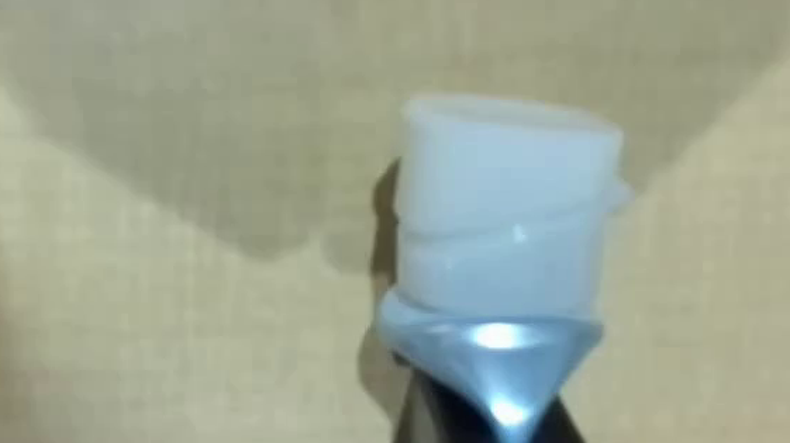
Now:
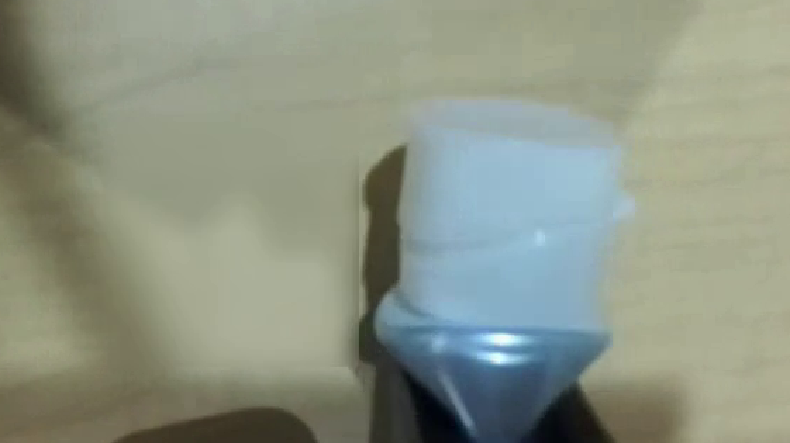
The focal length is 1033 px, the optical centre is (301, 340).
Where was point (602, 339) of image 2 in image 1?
moved
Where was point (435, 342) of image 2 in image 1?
moved
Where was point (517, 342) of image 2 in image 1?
moved
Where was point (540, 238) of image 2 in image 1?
moved
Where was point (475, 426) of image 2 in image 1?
moved
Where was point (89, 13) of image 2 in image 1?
out of view
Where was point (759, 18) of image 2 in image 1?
out of view
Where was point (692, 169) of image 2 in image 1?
out of view
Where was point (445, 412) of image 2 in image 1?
on the gripper
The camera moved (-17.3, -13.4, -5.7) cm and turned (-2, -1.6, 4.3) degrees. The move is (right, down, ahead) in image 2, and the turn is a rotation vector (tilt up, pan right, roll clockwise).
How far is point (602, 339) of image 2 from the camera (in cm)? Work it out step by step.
Same point in image 1: it moved, so can't triangulate
Depth ≈ 15.8 cm
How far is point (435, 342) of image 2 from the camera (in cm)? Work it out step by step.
Same point in image 1: it moved, so can't triangulate
Depth ≈ 15.3 cm
